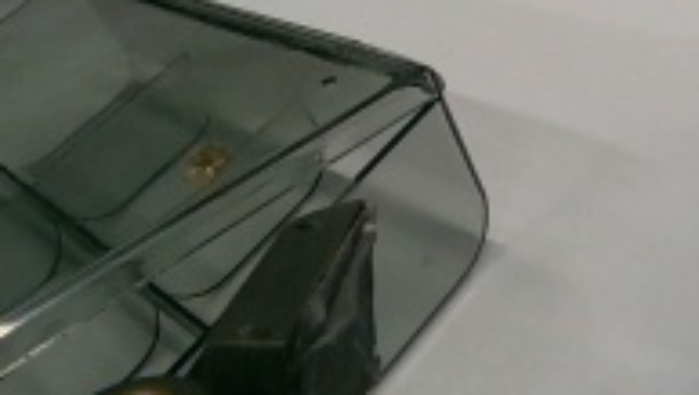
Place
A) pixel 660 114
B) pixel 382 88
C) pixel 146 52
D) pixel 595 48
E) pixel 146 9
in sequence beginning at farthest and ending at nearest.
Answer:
pixel 146 52 > pixel 146 9 > pixel 595 48 > pixel 660 114 > pixel 382 88

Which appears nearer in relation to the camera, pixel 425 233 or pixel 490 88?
pixel 425 233

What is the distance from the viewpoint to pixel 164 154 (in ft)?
0.869

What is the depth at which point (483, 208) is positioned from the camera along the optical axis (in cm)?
17.5

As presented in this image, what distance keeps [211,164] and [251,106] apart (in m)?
0.022

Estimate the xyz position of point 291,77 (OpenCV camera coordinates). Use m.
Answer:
(-0.013, -0.029, 0.201)

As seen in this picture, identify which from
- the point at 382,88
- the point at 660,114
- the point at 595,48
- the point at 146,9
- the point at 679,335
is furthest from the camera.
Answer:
the point at 146,9

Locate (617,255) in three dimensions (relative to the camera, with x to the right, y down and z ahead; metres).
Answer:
(0.058, 0.013, 0.163)

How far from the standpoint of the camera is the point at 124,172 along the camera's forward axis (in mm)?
268

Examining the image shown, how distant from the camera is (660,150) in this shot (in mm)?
178

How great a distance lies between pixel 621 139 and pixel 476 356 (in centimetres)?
6.6

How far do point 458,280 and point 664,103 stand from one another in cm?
6.9

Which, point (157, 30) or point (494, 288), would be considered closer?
point (494, 288)

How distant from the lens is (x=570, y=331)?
15.6 centimetres

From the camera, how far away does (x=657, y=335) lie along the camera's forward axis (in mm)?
147

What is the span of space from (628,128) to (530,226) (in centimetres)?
3.6

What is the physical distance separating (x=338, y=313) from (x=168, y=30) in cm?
18.0

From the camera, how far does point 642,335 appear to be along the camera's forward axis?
148 millimetres

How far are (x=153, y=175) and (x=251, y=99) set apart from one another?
4.4cm

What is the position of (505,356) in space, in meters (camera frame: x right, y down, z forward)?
(0.032, 0.033, 0.160)

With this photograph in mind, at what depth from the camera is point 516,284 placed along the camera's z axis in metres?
0.171

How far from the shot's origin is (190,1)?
22.5cm

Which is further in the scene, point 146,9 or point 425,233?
point 146,9
